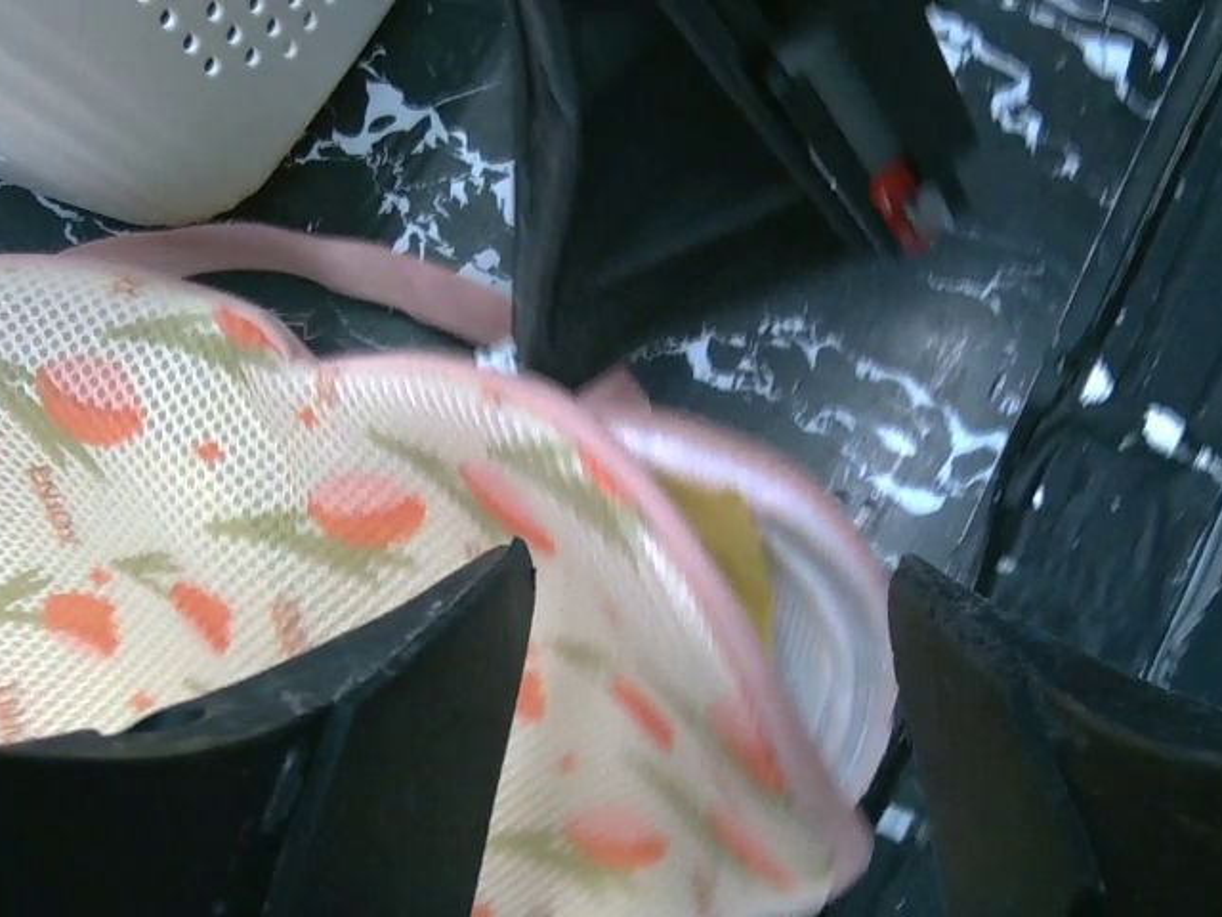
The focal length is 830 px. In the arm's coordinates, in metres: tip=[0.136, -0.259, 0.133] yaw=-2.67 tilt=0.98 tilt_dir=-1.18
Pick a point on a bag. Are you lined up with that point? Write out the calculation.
Bag: at (205, 491)
Going straight down, the gripper lands at: (698, 568)
Gap right in the picture ≈ -0.119 m
Gap up in the picture ≈ 0.018 m
Picture right, in the arm's axes = (cos(yaw), sin(yaw)) = (cos(-2.67), sin(-2.67)) = (-0.891, -0.454)
Picture up, in the arm's axes = (-sin(yaw), cos(yaw)) = (0.454, -0.891)
Move = gap right × picture right + gap up × picture up = -0.119 × (-0.891, -0.454) + 0.018 × (0.454, -0.891) = (0.114, 0.038) m
New position = tip + move = (0.136, -0.259) + (0.114, 0.038) = (0.250, -0.221) m
Distance to move = √(0.114² + 0.038²) = 0.120 m
Lined up (within 0.02 m)? 0.120 ≥ 0.02, so no
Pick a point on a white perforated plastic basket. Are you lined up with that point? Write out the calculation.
White perforated plastic basket: at (126, 104)
Going straight down, the gripper lands at: (698, 568)
Gap right in the picture ≈ -0.138 m
Gap up in the picture ≈ 0.112 m
Picture right, in the arm's axes = (cos(yaw), sin(yaw)) = (cos(-2.67), sin(-2.67)) = (-0.891, -0.454)
Picture up, in the arm's axes = (-sin(yaw), cos(yaw)) = (0.454, -0.891)
Move = gap right × picture right + gap up × picture up = -0.138 × (-0.891, -0.454) + 0.112 × (0.454, -0.891) = (0.174, -0.037) m
New position = tip + move = (0.136, -0.259) + (0.174, -0.037) = (0.310, -0.296) m
Distance to move = √(0.174² + (-0.037)²) = 0.178 m
Lined up (within 0.02 m)? 0.178 ≥ 0.02, so no
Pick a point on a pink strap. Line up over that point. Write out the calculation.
Pink strap: at (352, 266)
Going straight down, the gripper lands at: (698, 568)
Gap right in the picture ≈ -0.107 m
Gap up in the picture ≈ 0.097 m
Picture right, in the arm's axes = (cos(yaw), sin(yaw)) = (cos(-2.67), sin(-2.67)) = (-0.891, -0.454)
Picture up, in the arm's axes = (-sin(yaw), cos(yaw)) = (0.454, -0.891)
Move = gap right × picture right + gap up × picture up = -0.107 × (-0.891, -0.454) + 0.097 × (0.454, -0.891) = (0.139, -0.038) m
New position = tip + move = (0.136, -0.259) + (0.139, -0.038) = (0.275, -0.297) m
Distance to move = √(0.139² + (-0.038)²) = 0.144 m
Lined up already (within 0.02 m)? 0.144 ≥ 0.02, so no
